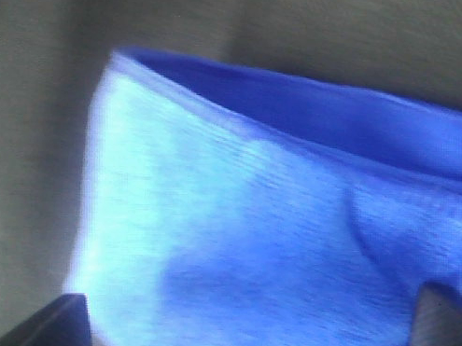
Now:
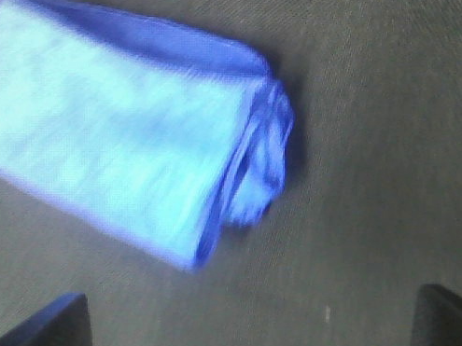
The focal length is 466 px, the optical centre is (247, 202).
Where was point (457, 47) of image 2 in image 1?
out of view
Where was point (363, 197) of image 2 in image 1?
out of view
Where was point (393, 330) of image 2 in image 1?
out of view
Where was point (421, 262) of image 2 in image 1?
out of view
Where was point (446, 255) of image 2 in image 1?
out of view
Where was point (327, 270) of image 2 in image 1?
out of view
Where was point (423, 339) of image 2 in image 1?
on the gripper
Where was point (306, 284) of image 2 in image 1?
out of view
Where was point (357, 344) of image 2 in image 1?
out of view
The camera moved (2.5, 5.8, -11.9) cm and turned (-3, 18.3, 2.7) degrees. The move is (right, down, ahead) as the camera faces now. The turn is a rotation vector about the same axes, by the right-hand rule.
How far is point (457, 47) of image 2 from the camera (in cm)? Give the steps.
Match in image 1: out of view, so can't triangulate
Depth by eye: about 22.6 cm
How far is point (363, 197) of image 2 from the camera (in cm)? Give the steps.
Match in image 1: out of view, so can't triangulate
Depth by eye: about 24.8 cm
